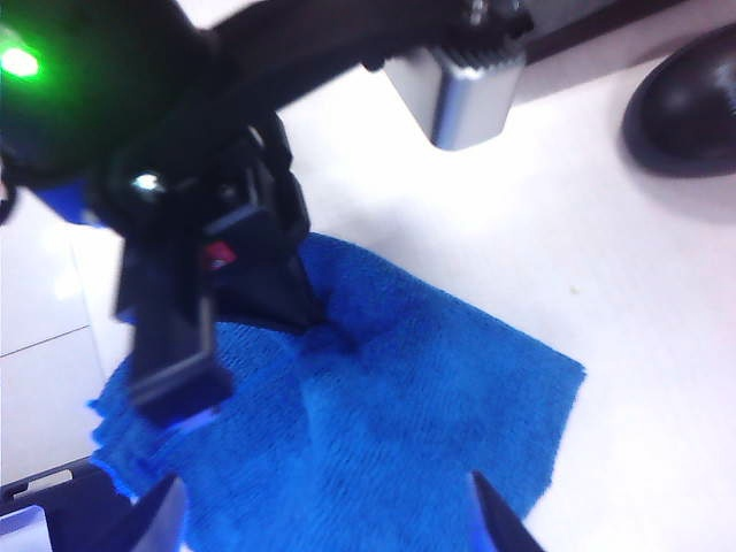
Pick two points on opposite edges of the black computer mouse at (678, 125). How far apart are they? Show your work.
Real size ~ 5.2 cm
Opposite edges: (678, 51), (678, 177)
Size in pixels = 177 - 51 = 126 px
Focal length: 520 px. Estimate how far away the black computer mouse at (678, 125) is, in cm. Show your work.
Distance = focal length * real size / size in pixels = 520 * 5.2 / 126 = 21.5 cm
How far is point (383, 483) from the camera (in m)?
0.185
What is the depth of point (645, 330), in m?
0.224
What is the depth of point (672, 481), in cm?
21.4
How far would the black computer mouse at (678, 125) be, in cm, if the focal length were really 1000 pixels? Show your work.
Distance = focal length * real size / size in pixels = 1000 * 5.2 / 126 = 41.3 cm
